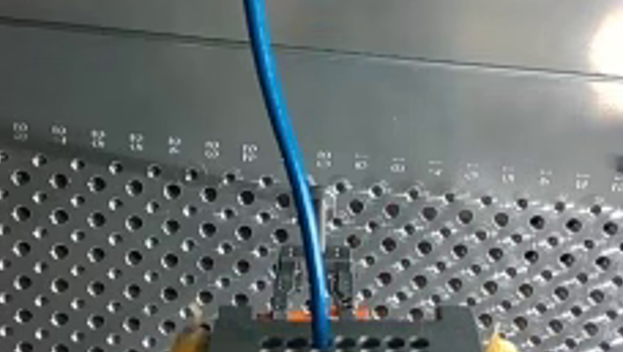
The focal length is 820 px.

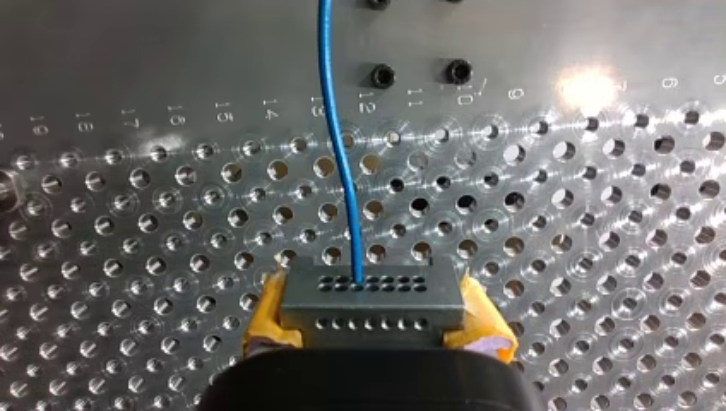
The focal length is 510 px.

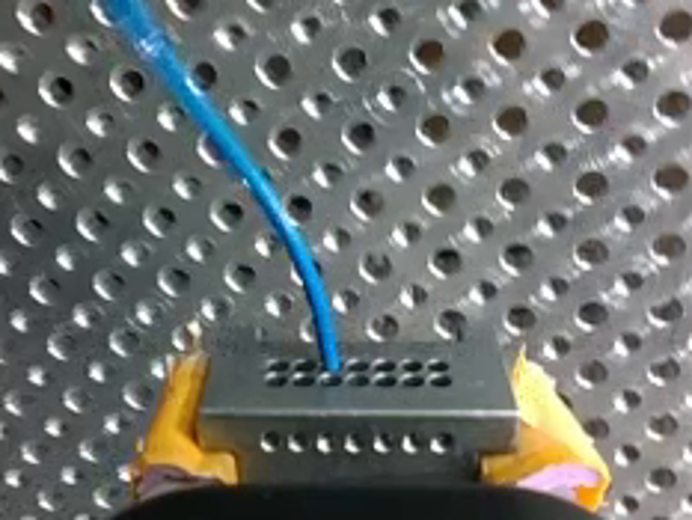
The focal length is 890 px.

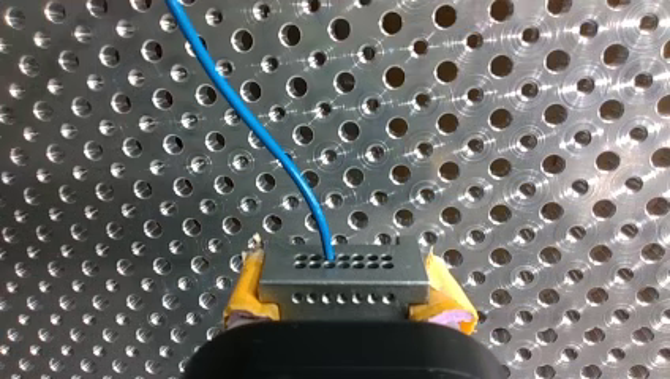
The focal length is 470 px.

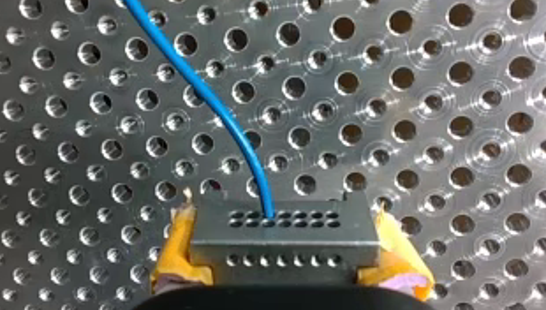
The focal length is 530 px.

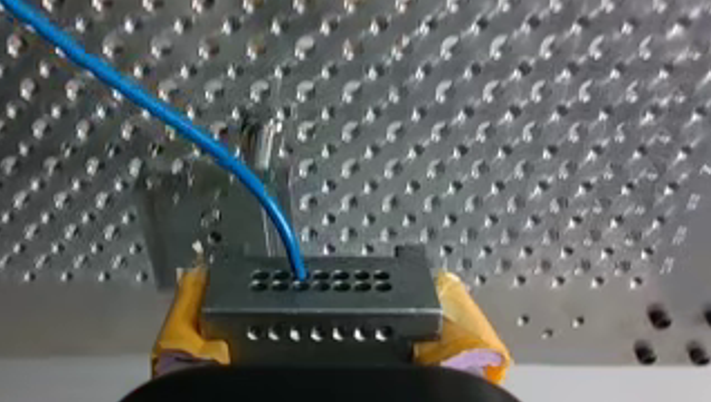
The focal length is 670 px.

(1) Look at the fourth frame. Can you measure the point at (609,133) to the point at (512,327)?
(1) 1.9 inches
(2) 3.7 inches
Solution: 2
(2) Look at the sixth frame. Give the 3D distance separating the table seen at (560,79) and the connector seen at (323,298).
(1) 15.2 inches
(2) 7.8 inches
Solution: 2
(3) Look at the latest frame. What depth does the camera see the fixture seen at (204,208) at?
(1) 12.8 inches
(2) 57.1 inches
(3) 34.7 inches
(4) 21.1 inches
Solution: 1
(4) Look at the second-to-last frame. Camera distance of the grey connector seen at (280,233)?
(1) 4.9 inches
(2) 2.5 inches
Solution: 1
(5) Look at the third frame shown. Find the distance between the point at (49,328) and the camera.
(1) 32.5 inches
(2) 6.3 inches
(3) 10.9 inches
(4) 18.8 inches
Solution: 3
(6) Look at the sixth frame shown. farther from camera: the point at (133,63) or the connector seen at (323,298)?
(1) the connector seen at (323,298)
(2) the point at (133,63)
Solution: 2
